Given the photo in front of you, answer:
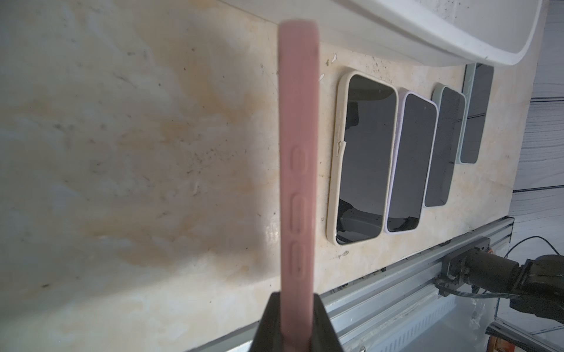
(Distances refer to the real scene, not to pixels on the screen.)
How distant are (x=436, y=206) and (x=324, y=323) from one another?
0.298m

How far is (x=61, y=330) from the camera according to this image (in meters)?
0.102

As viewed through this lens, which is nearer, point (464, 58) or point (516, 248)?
point (464, 58)

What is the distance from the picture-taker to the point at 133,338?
12.0 cm

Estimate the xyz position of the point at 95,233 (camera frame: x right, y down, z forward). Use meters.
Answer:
(-0.101, 0.025, 0.103)

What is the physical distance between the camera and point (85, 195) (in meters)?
0.099

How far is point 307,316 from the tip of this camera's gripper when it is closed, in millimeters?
39

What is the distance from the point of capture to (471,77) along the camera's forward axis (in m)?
0.283

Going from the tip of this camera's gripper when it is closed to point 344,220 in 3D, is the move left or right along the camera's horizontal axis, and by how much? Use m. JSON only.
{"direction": "right", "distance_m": 0.056}

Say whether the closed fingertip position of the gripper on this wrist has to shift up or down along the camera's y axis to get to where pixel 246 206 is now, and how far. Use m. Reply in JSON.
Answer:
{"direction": "up", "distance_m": 0.034}

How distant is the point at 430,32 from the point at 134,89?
154 mm

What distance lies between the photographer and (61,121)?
91 millimetres

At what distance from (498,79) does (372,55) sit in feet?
1.142

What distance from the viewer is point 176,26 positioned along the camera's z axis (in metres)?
0.108

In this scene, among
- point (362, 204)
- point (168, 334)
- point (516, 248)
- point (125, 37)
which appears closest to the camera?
point (125, 37)

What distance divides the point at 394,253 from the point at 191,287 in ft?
0.792

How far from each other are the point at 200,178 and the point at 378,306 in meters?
0.259

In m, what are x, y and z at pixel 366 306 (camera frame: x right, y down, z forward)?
(0.096, 0.139, 0.237)

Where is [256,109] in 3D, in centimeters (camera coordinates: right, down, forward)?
(-2.1, -4.8, 13.7)

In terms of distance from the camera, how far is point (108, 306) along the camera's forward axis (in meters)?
0.111

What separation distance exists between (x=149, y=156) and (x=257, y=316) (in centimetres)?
14.0

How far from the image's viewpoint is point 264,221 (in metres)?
0.154

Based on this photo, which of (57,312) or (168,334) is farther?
(168,334)

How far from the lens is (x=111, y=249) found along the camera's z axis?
0.108 metres

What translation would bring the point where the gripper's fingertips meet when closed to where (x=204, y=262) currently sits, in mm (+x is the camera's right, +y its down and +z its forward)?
(-56, 0, 40)

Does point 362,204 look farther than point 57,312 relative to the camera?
Yes

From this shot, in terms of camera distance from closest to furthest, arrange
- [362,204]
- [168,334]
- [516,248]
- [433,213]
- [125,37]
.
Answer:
1. [125,37]
2. [168,334]
3. [362,204]
4. [433,213]
5. [516,248]
